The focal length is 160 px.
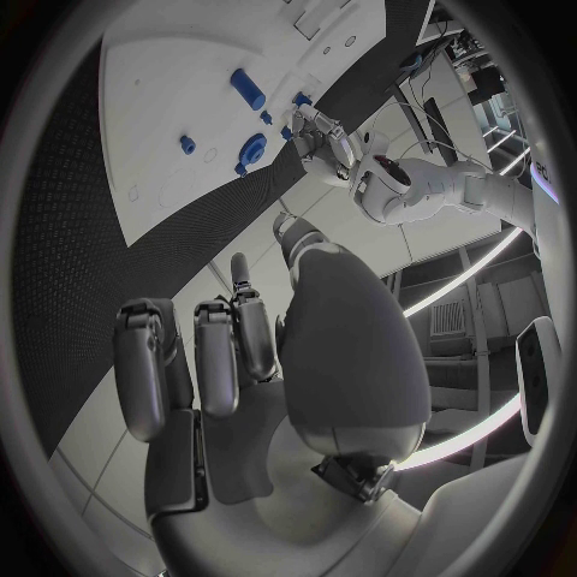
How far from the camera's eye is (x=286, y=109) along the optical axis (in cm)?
23.1

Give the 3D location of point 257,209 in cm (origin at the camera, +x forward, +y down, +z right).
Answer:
(83.8, -34.1, -14.3)

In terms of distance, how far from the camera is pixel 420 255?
122.9 cm

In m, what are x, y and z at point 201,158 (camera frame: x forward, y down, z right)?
(0.185, -0.148, -0.117)

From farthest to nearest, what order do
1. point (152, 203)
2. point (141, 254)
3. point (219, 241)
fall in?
point (219, 241) → point (141, 254) → point (152, 203)

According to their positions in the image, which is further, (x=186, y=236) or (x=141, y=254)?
(x=186, y=236)

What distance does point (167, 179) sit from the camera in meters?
0.161

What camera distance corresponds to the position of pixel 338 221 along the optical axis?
59.32 inches

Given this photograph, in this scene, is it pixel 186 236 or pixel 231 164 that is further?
pixel 186 236

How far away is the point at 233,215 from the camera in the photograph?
58.0 centimetres

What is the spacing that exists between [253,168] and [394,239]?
58.11 inches

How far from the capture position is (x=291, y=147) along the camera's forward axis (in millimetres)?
436

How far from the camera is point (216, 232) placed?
1.853 feet

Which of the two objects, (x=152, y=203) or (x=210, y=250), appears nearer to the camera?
(x=152, y=203)

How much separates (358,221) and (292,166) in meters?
1.037

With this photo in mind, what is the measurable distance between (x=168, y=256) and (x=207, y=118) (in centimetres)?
32.4

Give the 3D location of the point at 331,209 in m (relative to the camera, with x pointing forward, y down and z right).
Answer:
(1.504, -0.623, 0.467)

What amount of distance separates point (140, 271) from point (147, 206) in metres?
0.184

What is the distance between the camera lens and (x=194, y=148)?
12.8cm

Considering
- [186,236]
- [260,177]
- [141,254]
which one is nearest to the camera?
[141,254]

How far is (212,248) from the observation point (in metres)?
0.678

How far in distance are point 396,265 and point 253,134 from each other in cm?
162.9

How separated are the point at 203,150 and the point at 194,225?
21.5cm
